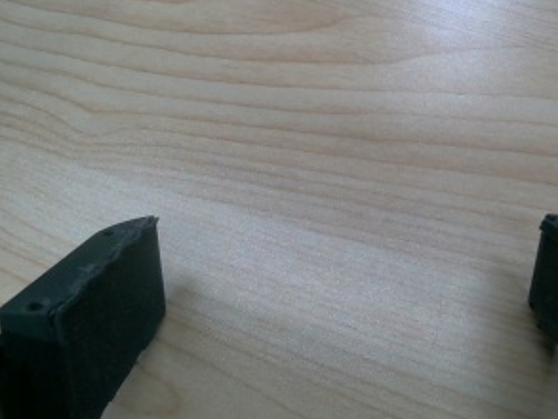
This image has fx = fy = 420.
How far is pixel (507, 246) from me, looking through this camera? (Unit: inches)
Approx. 4.0 inches.
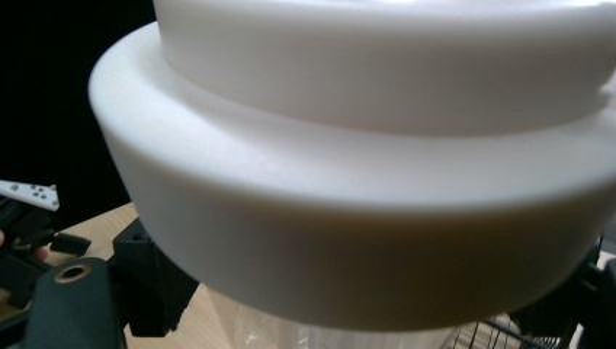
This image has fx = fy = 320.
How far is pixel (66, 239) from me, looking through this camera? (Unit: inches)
Approx. 15.3 inches.
